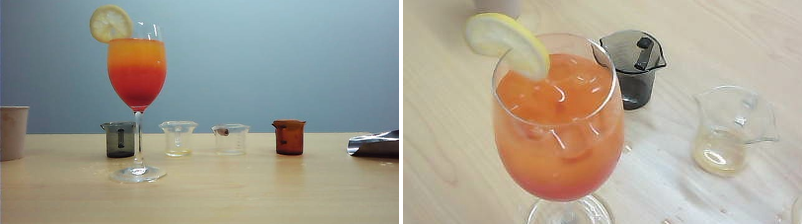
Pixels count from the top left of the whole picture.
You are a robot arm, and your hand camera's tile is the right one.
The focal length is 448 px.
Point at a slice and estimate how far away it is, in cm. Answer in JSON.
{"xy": [508, 42], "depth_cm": 23.5}
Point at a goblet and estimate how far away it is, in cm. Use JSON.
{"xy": [560, 126], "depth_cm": 22.1}
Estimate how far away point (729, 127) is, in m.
0.437
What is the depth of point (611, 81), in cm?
24.1
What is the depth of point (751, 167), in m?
0.409
